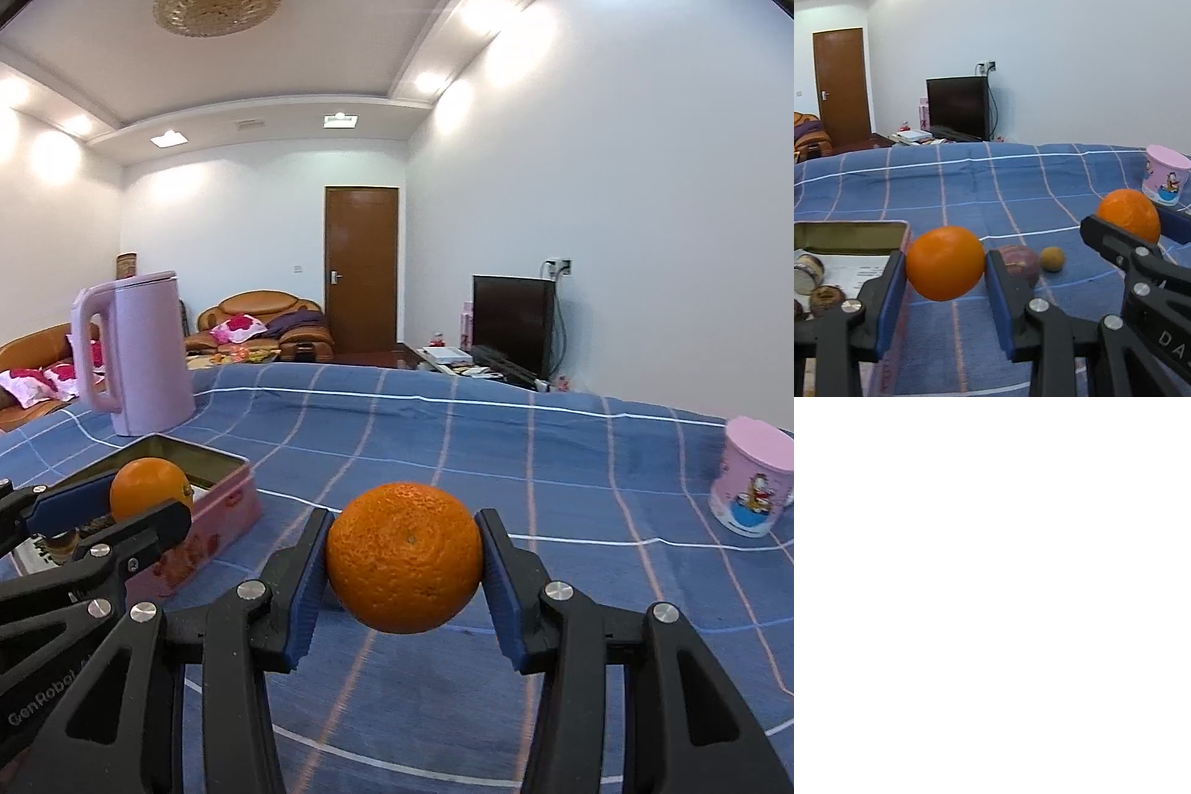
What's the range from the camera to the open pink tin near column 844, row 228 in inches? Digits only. 9.4
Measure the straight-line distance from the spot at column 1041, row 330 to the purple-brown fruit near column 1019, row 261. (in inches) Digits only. 5.2
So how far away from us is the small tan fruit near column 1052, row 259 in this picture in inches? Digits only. 9.7
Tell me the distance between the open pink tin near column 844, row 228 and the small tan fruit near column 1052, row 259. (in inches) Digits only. 8.7
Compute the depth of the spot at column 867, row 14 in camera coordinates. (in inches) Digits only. 121.5
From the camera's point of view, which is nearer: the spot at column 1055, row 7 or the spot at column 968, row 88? spot at column 1055, row 7
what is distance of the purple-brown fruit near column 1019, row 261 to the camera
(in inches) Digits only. 7.9
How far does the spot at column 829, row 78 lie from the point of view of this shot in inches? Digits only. 123.0
